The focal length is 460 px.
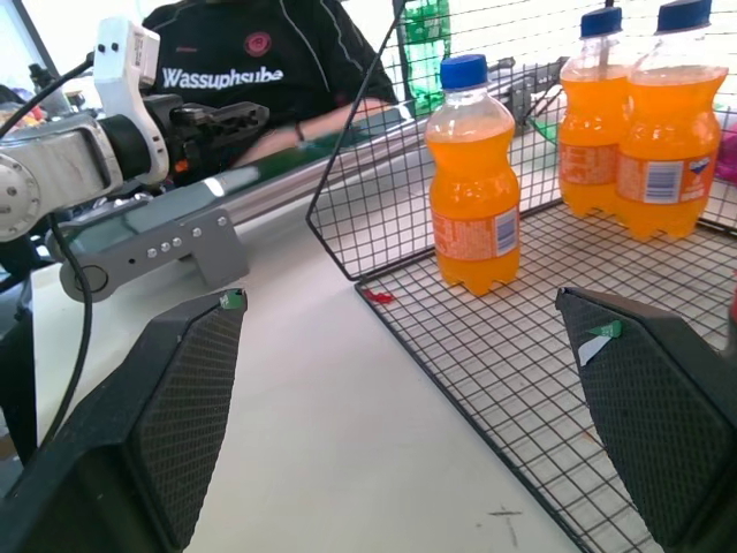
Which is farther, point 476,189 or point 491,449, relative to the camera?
point 476,189

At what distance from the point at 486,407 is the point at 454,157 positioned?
15.5cm

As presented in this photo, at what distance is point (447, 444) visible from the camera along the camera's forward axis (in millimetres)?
237

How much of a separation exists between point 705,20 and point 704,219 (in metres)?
0.146

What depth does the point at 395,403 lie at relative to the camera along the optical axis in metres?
0.267

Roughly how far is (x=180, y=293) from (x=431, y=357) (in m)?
0.261

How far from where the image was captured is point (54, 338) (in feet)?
1.349

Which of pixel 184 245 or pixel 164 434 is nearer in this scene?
pixel 164 434

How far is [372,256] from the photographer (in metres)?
0.417

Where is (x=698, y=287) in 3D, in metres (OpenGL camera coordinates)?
(0.219, -0.009, -0.294)

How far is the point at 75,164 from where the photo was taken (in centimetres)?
31.9

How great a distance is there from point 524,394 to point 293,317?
185 mm

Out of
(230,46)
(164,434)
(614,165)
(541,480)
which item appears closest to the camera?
(164,434)

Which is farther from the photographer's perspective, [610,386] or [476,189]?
[476,189]

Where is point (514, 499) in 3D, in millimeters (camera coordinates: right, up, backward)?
(69, -103, -206)

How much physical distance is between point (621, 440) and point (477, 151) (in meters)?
0.237

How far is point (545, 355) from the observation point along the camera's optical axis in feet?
0.893

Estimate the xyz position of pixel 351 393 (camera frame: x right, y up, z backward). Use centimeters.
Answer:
(-0.7, -7.3, -28.1)

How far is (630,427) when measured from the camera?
0.246 ft

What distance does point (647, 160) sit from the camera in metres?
0.319

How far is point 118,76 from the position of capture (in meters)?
0.335

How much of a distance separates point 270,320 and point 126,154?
170 mm

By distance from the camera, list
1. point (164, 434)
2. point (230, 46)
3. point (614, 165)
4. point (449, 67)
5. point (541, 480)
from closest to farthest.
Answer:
point (164, 434)
point (541, 480)
point (449, 67)
point (614, 165)
point (230, 46)
